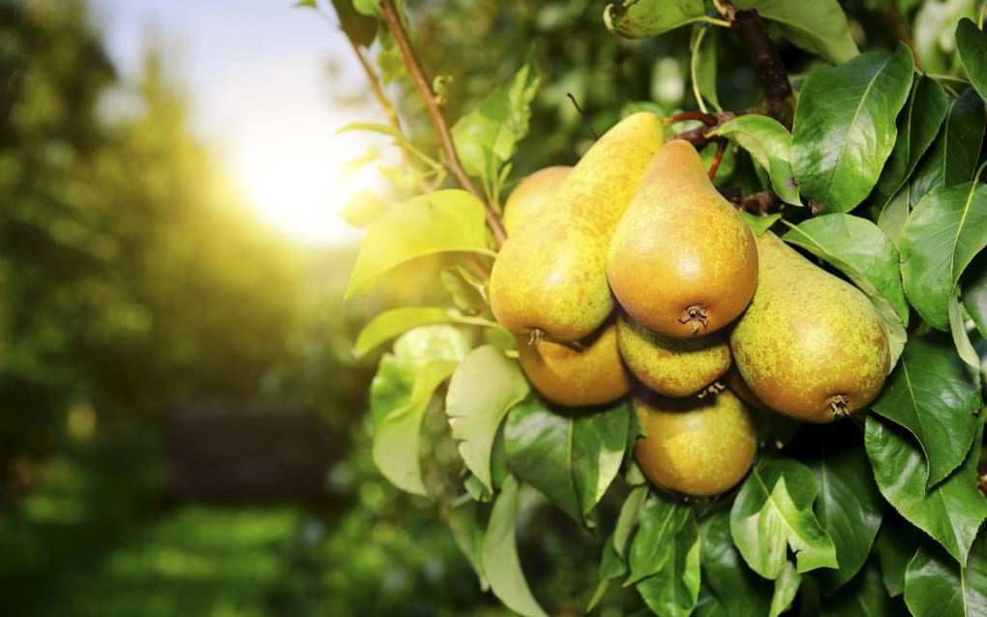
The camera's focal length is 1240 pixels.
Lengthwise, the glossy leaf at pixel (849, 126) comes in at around 7 cm.
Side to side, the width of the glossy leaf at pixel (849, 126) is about 4 cm.
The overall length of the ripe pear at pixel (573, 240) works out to 11 cm.
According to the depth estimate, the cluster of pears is 50 cm from the camera.
